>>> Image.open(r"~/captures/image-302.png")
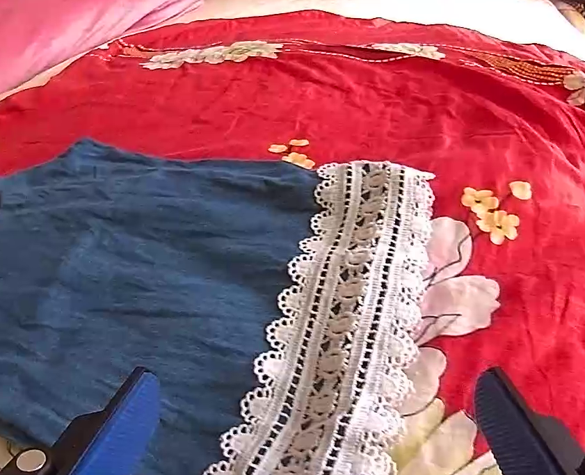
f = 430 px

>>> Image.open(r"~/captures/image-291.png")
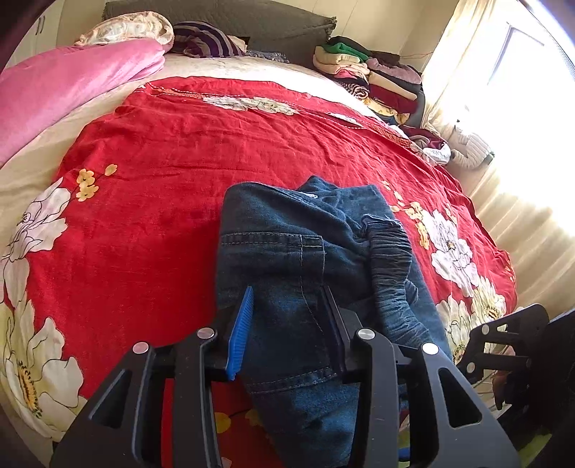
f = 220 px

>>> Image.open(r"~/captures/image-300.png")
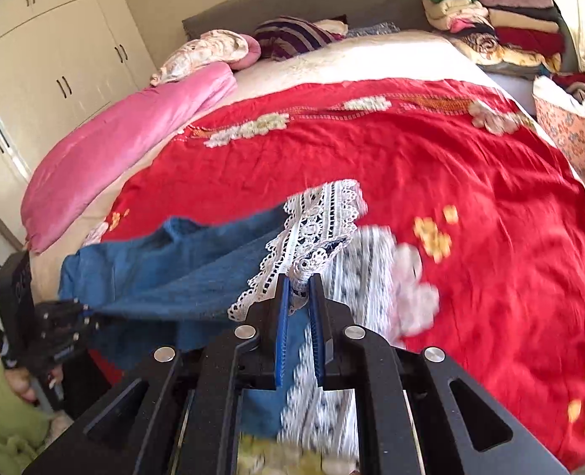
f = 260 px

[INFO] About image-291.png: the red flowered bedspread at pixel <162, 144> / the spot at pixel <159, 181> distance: 6.9 cm
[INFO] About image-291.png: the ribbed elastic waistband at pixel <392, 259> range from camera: 13.3 cm
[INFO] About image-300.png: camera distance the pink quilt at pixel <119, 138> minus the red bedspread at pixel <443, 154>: 40.4 cm
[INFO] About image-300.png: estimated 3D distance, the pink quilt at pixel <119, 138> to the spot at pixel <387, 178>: 83.9 cm
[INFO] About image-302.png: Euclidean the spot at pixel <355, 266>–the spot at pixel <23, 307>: 20.0 cm
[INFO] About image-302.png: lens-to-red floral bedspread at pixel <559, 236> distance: 23.1 cm
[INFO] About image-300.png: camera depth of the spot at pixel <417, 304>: 19.3 cm
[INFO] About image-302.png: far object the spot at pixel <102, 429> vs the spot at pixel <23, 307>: the spot at pixel <23, 307>
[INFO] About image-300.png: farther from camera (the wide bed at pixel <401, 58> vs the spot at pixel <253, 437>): the wide bed at pixel <401, 58>
